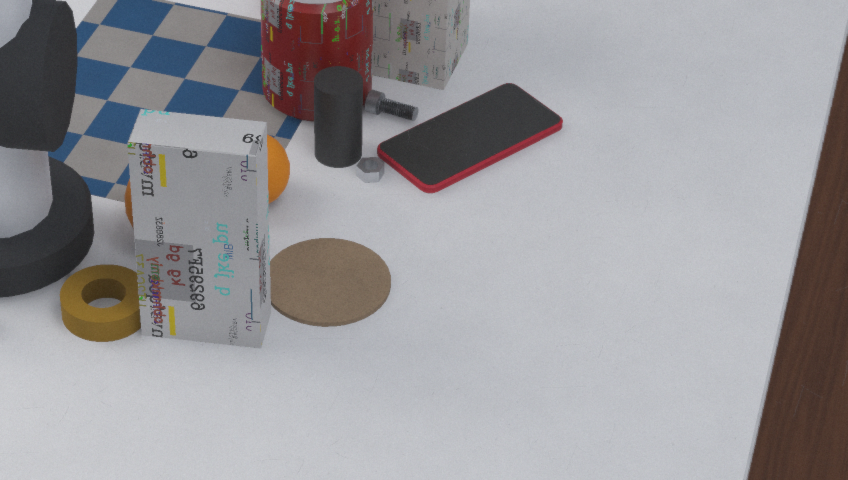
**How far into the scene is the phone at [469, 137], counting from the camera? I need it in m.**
1.77 m

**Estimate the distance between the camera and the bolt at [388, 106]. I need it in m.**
1.79 m

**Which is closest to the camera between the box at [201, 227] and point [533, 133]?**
the box at [201, 227]

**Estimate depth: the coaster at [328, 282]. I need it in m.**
1.64 m

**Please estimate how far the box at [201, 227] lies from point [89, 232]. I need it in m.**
0.16 m

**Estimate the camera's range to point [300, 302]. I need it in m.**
1.62 m

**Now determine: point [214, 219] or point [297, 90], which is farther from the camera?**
point [297, 90]

